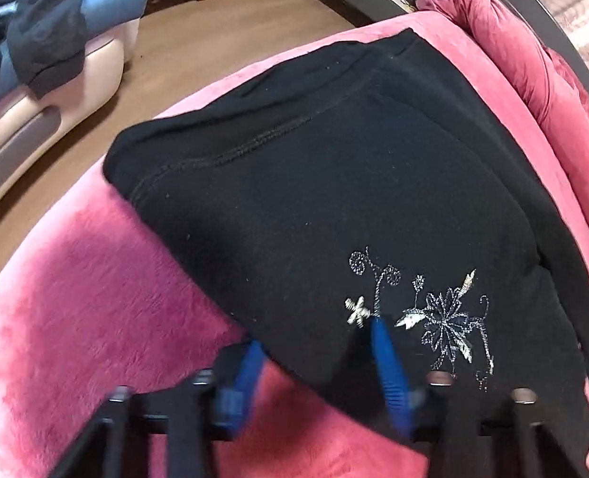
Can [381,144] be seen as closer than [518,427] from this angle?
No

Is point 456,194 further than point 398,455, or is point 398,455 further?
point 456,194

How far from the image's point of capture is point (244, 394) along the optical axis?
7.3cm

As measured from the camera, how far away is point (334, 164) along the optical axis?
14.2 centimetres

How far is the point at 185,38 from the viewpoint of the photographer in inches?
28.52

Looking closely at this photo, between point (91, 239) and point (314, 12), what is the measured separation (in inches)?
58.36

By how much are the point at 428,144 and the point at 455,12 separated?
762 mm

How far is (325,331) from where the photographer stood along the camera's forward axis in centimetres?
11.0

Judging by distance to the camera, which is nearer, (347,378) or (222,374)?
(222,374)

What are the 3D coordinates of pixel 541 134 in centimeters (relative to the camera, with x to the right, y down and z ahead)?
(64.2, -28.4, 52.5)

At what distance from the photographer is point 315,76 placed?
0.172 m

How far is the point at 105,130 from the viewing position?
54.4cm

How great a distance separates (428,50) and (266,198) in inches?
12.17

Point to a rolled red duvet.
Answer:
(562,104)

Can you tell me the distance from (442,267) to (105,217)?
0.166 m

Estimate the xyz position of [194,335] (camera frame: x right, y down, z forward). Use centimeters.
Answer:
(-3.9, 3.7, 10.4)

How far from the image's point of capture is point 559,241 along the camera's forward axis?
0.196 m

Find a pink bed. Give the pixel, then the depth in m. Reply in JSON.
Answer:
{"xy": [102, 293], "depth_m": 0.094}

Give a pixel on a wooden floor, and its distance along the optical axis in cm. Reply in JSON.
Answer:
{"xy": [211, 38], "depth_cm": 76.9}

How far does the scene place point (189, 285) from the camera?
0.360ft
